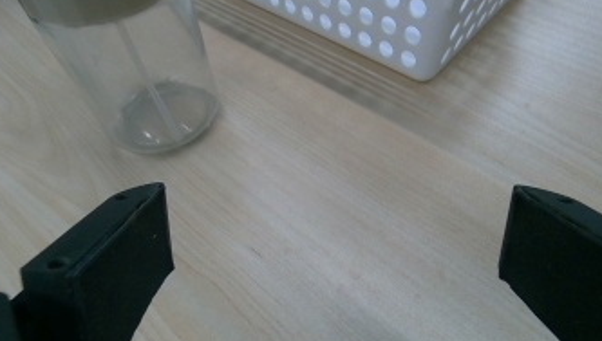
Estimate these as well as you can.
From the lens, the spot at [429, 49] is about 19.9 centimetres away.
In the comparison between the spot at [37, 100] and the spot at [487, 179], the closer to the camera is the spot at [487, 179].
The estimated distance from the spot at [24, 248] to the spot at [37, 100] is 10.0 centimetres.
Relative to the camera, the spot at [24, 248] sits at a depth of 17.1 centimetres.
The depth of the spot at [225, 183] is 18.7 centimetres.
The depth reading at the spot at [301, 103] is 21.6 centimetres.
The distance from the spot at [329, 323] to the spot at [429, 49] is 14.0 centimetres.
